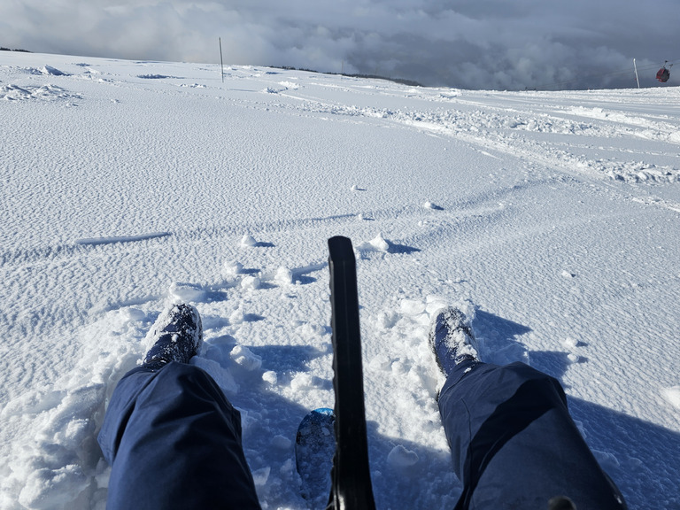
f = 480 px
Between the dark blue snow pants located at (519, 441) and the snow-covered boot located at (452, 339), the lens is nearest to the dark blue snow pants.
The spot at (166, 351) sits 118.8 cm from the camera.
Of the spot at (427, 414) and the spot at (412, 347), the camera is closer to the spot at (427, 414).
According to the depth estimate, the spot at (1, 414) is 106.5 cm from the camera.
